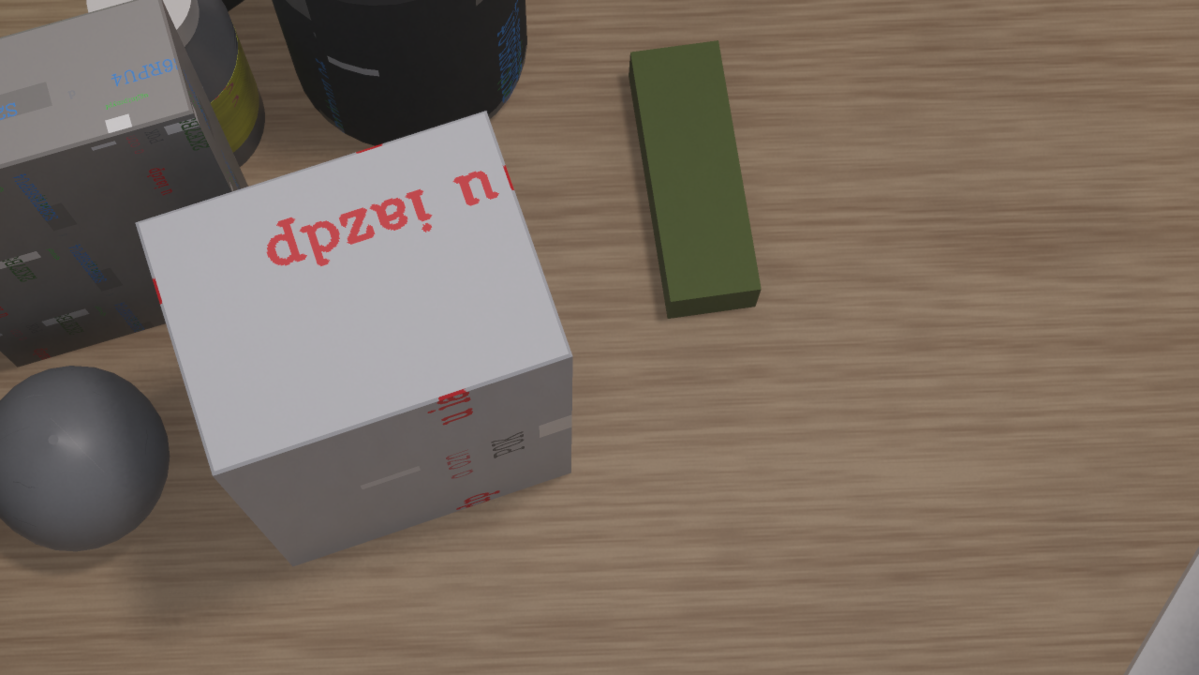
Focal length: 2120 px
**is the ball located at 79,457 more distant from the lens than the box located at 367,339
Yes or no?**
yes

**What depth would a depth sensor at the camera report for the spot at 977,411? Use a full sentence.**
From where the picture was taken, the spot at 977,411 is about 0.686 m away.

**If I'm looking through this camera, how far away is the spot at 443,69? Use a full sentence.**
The range from the camera to the spot at 443,69 is 0.638 m.

